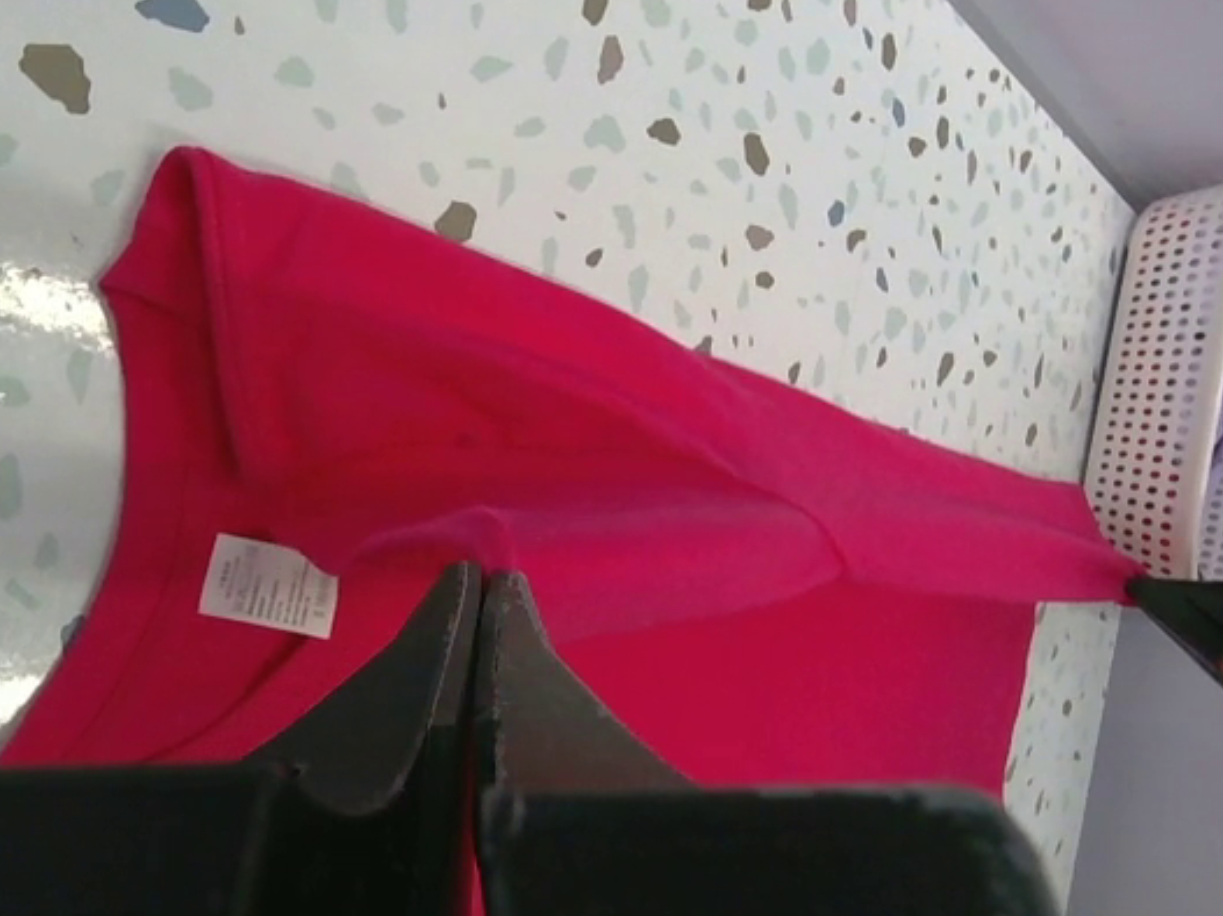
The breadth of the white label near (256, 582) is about 24 mm.
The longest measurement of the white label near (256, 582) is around 41 mm.
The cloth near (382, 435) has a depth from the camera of 294 mm.
